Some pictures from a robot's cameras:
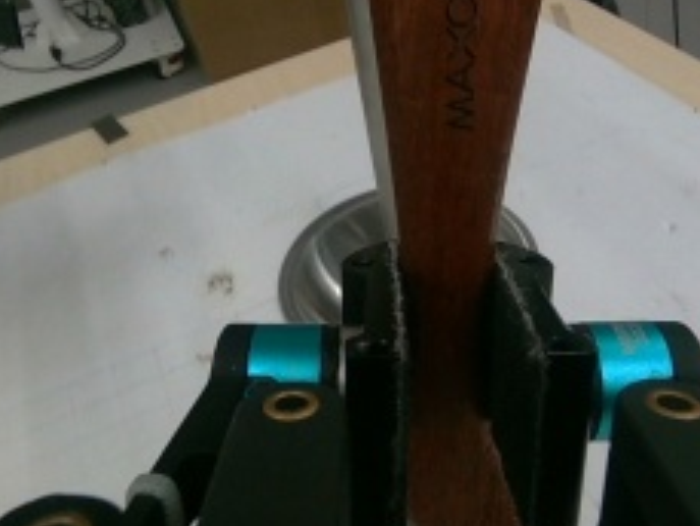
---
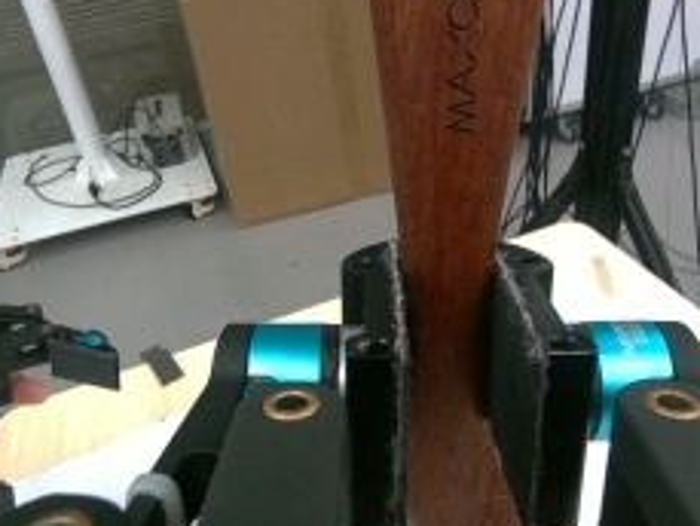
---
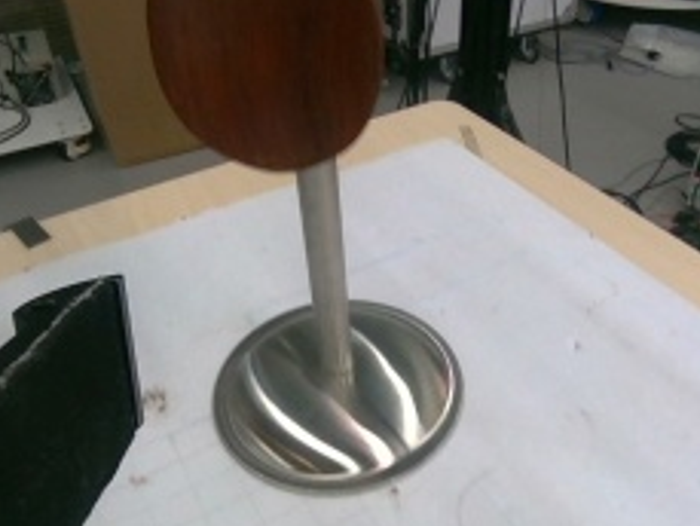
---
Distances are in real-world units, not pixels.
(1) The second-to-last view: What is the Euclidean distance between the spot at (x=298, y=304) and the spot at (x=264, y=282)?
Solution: roughly 0.15 metres
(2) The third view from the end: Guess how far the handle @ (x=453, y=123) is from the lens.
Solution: It's about 0.08 metres away.
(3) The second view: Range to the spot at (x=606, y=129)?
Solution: I'd estimate 1.34 metres.
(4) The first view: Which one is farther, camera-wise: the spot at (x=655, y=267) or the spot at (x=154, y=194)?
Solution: It's the spot at (x=154, y=194).
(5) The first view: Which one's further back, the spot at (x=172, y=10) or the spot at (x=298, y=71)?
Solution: I think the spot at (x=172, y=10).
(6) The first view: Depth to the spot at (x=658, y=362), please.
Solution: Roughly 0.08 metres from the viewpoint.
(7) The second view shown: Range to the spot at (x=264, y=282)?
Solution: Depth: 1.76 metres.
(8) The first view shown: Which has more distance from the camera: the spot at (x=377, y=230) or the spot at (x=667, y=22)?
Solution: the spot at (x=667, y=22)
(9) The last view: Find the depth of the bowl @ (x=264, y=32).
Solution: The camera is 0.21 metres from the bowl @ (x=264, y=32).
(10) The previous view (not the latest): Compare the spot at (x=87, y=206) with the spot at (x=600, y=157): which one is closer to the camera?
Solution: The spot at (x=600, y=157).
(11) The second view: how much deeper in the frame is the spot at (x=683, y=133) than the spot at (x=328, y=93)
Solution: My estimate is 0.34 metres.
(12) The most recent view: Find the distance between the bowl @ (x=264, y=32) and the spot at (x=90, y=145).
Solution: My estimate is 2.00 metres.
